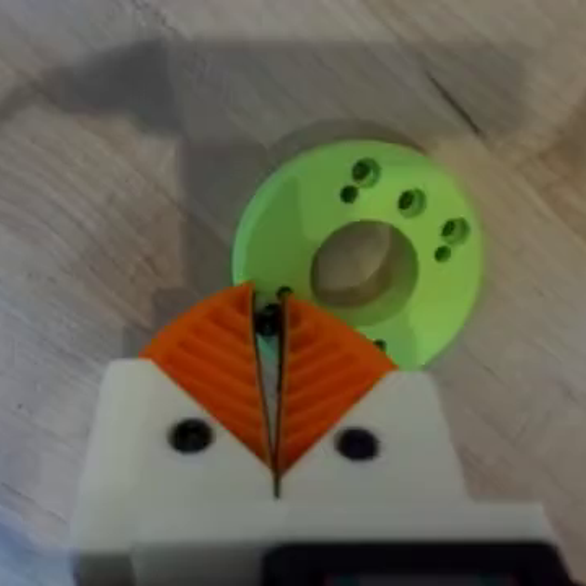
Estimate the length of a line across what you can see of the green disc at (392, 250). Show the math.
Actual span ≈ 8.4 cm
Edge pixels: (263, 185), (476, 293)
Span in pixels = √((476 − 263)² + (293 − 185)²) = 239 px
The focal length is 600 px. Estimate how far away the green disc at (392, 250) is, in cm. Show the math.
Distance = focal length × actual span ÷ span in pixels = 600 × 8.4 ÷ 239 = 21.1 cm
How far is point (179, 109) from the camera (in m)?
0.199
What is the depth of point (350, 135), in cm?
20.9
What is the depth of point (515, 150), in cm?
21.8
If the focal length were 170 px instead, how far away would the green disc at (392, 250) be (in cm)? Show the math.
Distance = focal length × actual span ÷ span in pixels = 170 × 8.4 ÷ 239 = 6.0 cm
